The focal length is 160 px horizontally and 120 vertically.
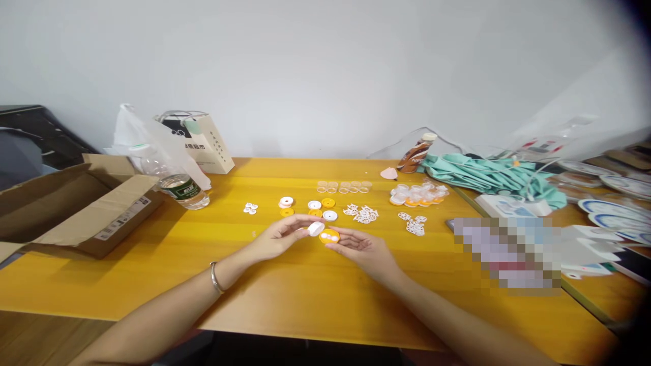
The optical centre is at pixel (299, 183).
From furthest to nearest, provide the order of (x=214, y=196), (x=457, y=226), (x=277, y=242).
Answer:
(x=214, y=196), (x=457, y=226), (x=277, y=242)

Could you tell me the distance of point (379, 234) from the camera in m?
0.345

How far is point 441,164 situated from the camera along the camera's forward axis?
0.477 metres

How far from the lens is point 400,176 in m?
0.534

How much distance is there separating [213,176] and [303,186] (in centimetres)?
32.0

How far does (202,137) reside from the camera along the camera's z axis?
0.444 meters

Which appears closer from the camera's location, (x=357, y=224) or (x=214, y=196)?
(x=357, y=224)

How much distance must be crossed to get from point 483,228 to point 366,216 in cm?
21.7

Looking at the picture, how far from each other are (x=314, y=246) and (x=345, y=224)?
3.95 inches

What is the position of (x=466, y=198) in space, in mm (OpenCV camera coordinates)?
(461, 54, 443)

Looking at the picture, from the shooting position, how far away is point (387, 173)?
0.531m

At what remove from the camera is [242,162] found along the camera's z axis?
0.636 m

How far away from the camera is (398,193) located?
16.17 inches

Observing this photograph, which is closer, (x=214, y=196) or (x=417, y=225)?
(x=417, y=225)

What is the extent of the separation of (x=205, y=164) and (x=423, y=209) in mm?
675

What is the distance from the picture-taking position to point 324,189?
0.474 m

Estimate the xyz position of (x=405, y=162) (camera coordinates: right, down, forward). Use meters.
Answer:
(0.343, -0.090, 0.518)

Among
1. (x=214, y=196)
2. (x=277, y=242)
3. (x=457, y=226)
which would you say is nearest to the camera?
(x=277, y=242)

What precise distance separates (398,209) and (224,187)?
0.509m

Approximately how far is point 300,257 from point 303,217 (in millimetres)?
132

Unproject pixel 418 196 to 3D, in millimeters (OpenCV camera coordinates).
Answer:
(299, 42, 401)

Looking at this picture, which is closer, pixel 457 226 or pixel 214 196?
pixel 457 226

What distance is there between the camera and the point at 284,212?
412 millimetres
